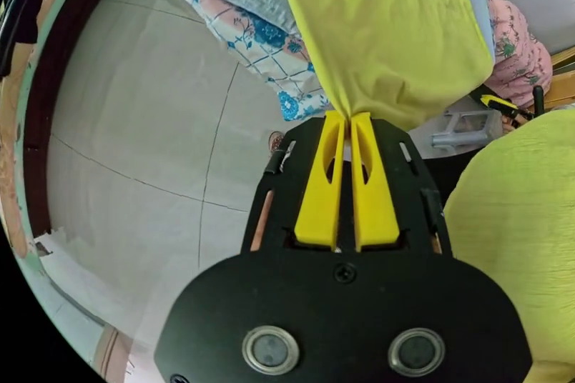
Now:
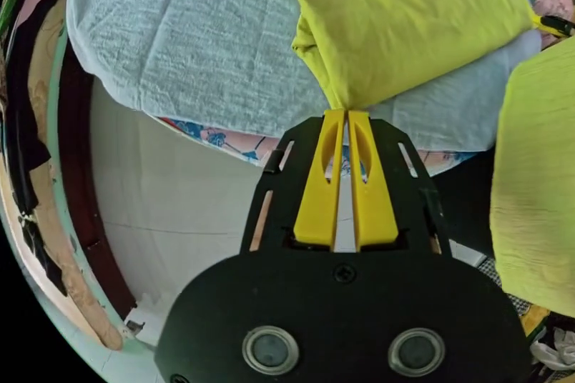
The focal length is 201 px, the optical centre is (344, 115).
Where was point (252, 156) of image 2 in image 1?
[195, 0]
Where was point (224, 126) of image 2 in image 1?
out of view
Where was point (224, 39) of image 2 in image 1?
out of view
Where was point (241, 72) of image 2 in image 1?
out of view
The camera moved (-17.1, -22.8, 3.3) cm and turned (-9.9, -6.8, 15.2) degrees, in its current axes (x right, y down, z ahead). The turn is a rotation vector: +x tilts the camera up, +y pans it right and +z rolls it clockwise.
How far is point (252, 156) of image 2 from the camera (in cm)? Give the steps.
In image 1: (195, 0)
Lens distortion: too large to triangulate
Estimated depth ~ 23.1 cm
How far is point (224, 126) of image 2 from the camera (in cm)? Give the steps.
In image 1: out of view, so can't triangulate
Estimated depth ~ 22.0 cm
